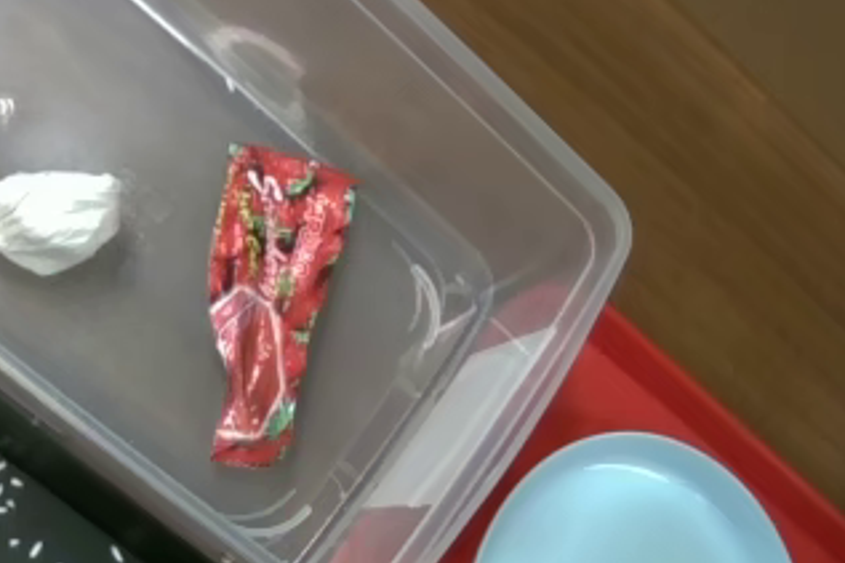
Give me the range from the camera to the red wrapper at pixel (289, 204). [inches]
14.3in.
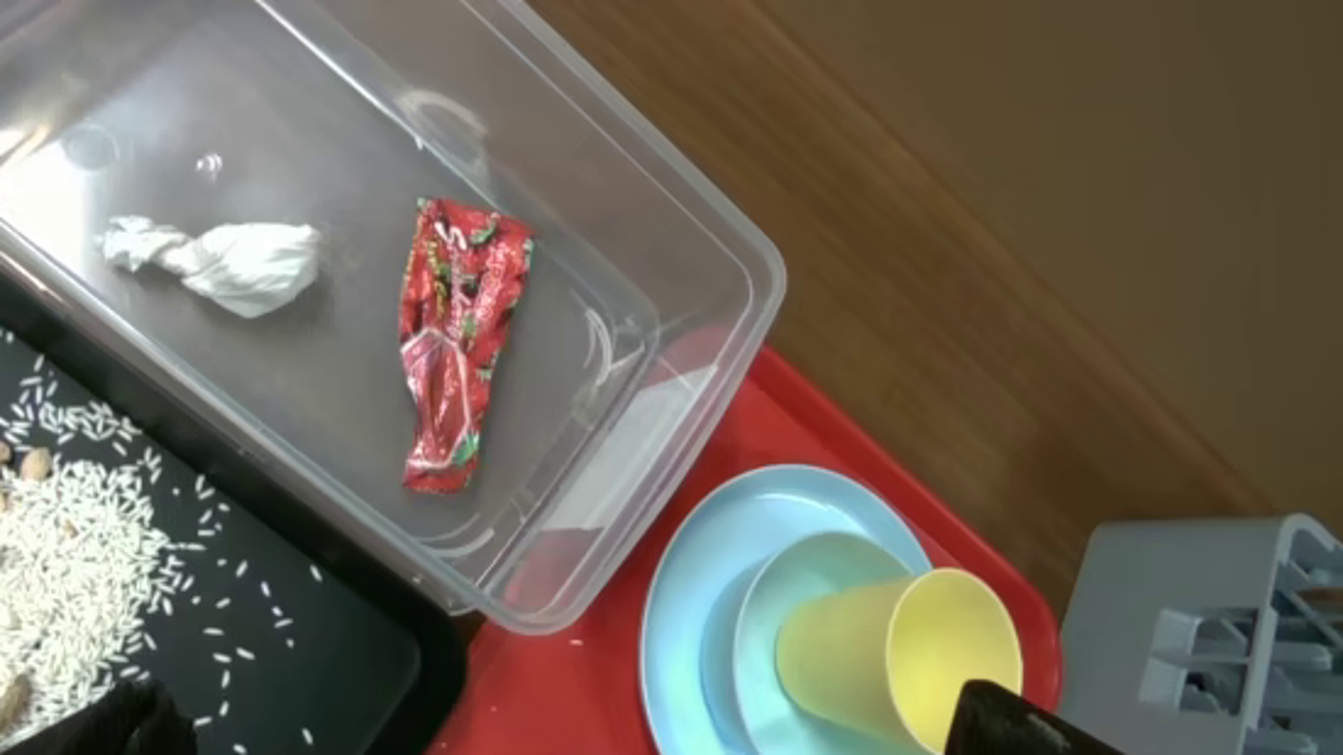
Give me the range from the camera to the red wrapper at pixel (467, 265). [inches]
14.2in.
